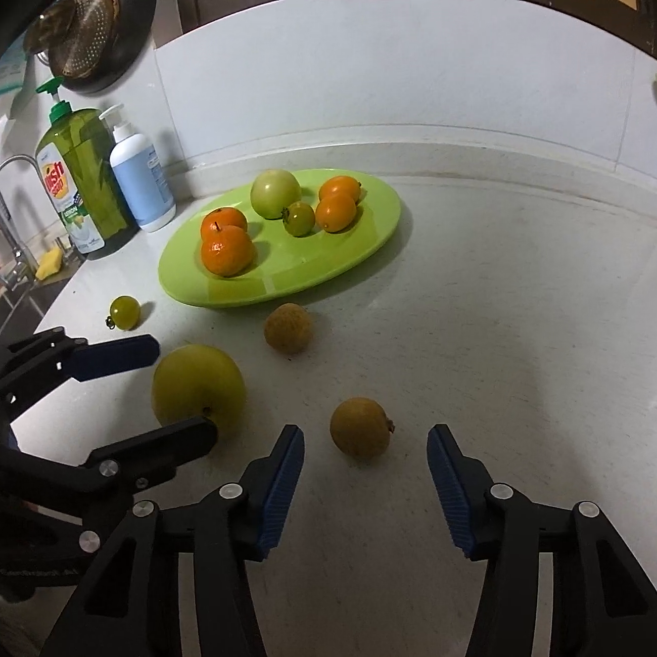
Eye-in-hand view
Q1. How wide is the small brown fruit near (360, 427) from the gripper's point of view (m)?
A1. 0.028 m

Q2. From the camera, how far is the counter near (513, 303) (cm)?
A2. 19.3 cm

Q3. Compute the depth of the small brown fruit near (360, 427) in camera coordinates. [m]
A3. 0.126 m

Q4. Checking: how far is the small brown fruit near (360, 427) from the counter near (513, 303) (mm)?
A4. 137 mm

